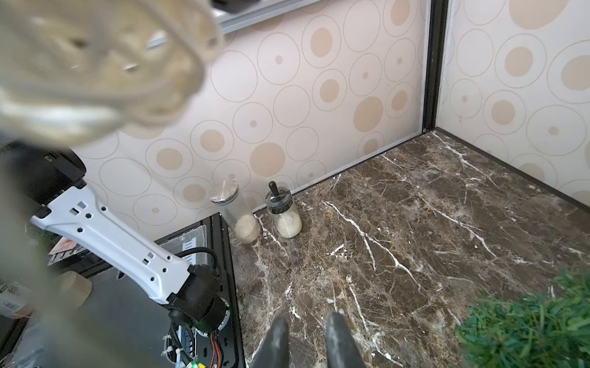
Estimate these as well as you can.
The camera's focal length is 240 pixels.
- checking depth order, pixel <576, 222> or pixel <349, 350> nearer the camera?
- pixel <349, 350>
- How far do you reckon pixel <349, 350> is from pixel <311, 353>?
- roughly 15.8 inches
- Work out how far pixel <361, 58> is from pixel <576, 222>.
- roughly 22.3 inches
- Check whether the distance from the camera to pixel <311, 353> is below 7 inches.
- no
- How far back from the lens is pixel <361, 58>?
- roughly 25.0 inches
